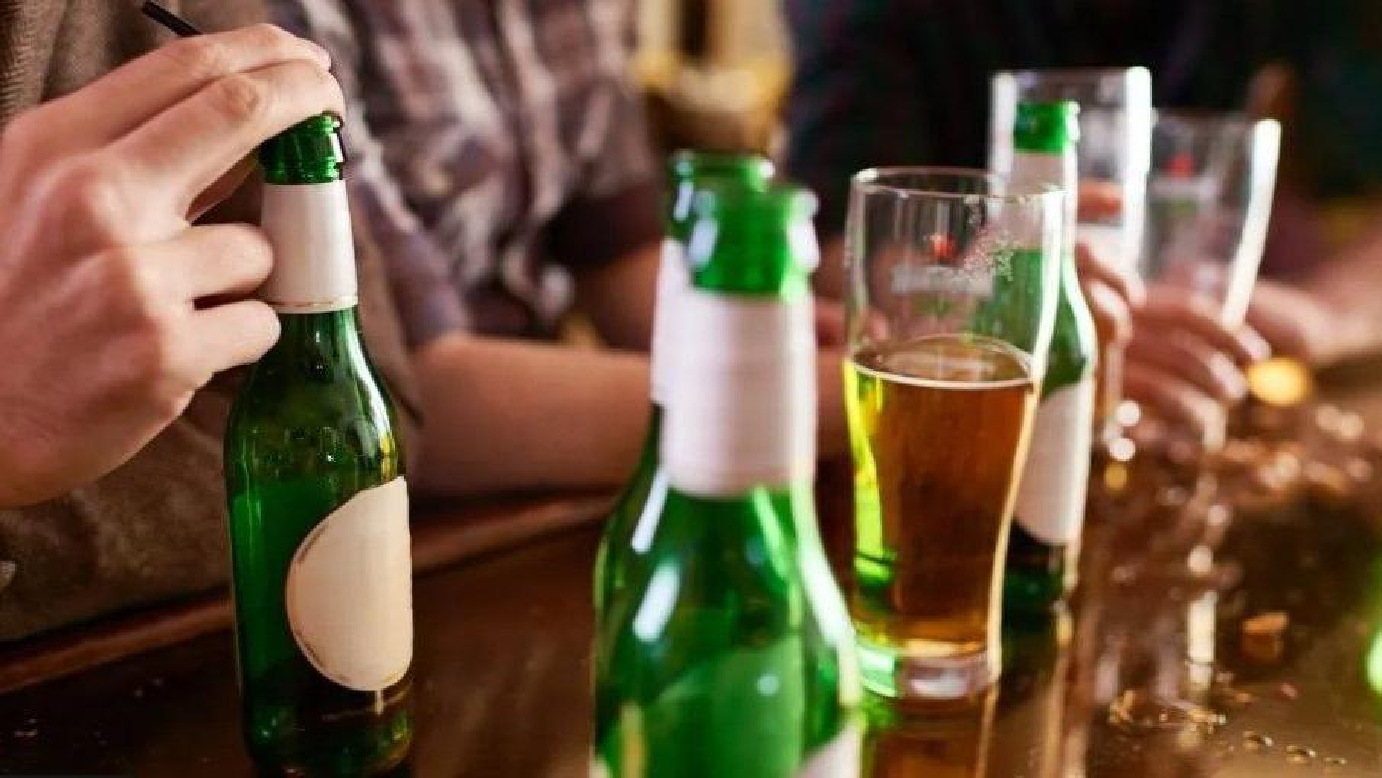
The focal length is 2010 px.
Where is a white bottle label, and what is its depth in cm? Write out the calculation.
Location: (356, 591)
Endpoints: (348, 687), (365, 490)
Span in the image = sqrt((365 - 348)^2 + (687 - 490)^2) = 198 px
Real span ≈ 6.4 cm
Depth = focal length * real span / span in the image = 2010 * 6.4 / 198 = 65.0 cm
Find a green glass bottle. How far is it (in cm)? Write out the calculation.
Location: (1059, 389)
Endpoints: (1045, 609), (1059, 101)
Span in the image = sqrt((1059 - 1045)^2 + (609 - 101)^2) = 508 px
Real span ≈ 20.2 cm
Depth = focal length * real span / span in the image = 2010 * 20.2 / 508 = 79.9 cm
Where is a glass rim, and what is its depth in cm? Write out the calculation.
Location: (940, 171)
Endpoints: (850, 177), (1063, 192)
Span in the image = sqrt((1063 - 850)^2 + (192 - 177)^2) = 214 px
Real span ≈ 7.9 cm
Depth = focal length * real span / span in the image = 2010 * 7.9 / 214 = 74.2 cm
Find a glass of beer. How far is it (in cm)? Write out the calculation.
Location: (941, 411)
Endpoints: (923, 699), (955, 173)
Span in the image = sqrt((955 - 923)^2 + (699 - 173)^2) = 527 px
Real span ≈ 19.1 cm
Depth = focal length * real span / span in the image = 2010 * 19.1 / 527 = 72.8 cm
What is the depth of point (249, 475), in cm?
67.6
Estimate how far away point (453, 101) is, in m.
1.164
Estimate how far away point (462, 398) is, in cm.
99.7
